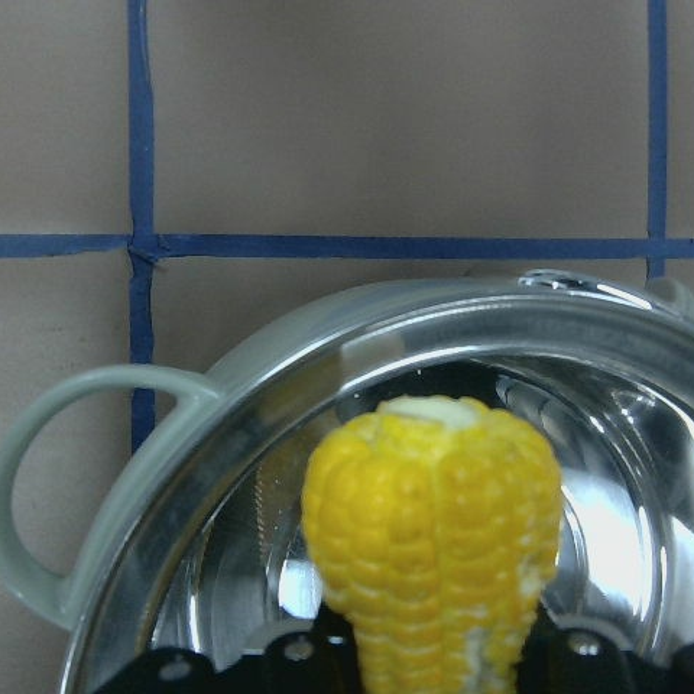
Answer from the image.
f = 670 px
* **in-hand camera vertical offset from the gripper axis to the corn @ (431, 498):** 3.8 centimeters up
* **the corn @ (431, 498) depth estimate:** 11.1 centimeters
